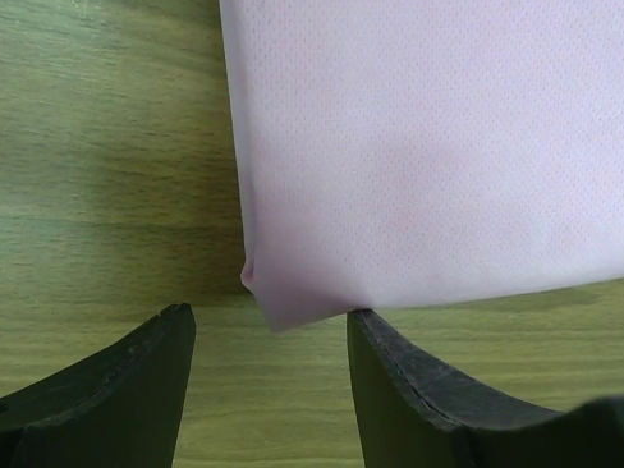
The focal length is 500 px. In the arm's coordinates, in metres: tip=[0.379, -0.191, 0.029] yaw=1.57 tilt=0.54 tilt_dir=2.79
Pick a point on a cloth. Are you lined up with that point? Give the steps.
Cloth: pixel (462, 119)
Going straight down, the gripper lands at: (269, 314)
Gap right in the picture: about 0.051 m
Gap up in the picture: about 0.056 m
Picture right, in the arm's axes = (cos(yaw), sin(yaw)) = (cos(1.57), sin(1.57)) = (0.001, 1.000)
Picture up, in the arm's axes = (-sin(yaw), cos(yaw)) = (-1.000, 0.001)
Move = gap right * picture right + gap up * picture up = 0.051 * (0.001, 1.000) + 0.056 * (-1.000, 0.001) = (-0.056, 0.051) m
New position = tip + move = (0.379, -0.191) + (-0.056, 0.051) = (0.323, -0.140) m
Length of the move = sqrt((-0.056)^2 + 0.051^2) = 0.076 m
Lined up (within 0.02 m)? 0.076 >= 0.02, so no
